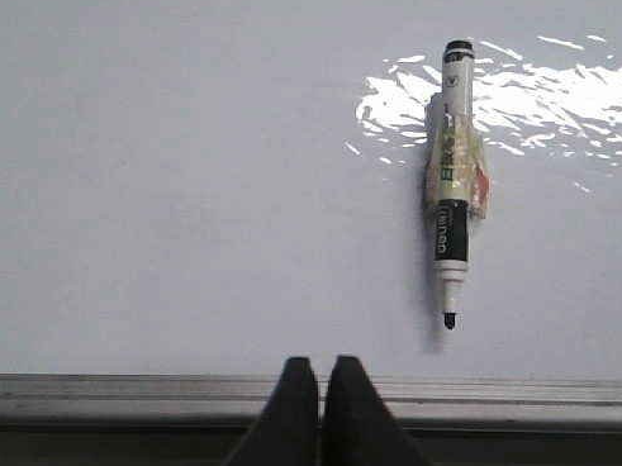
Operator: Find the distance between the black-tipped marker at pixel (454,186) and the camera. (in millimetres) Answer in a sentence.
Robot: In this image, the depth of the black-tipped marker at pixel (454,186) is roughly 283 mm.
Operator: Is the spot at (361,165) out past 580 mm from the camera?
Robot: no
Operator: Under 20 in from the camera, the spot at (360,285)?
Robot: yes
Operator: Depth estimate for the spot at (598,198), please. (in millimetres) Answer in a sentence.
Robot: The spot at (598,198) is at a depth of 311 mm.
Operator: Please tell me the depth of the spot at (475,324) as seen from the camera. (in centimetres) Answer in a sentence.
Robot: The camera sees the spot at (475,324) at a depth of 29.2 cm.
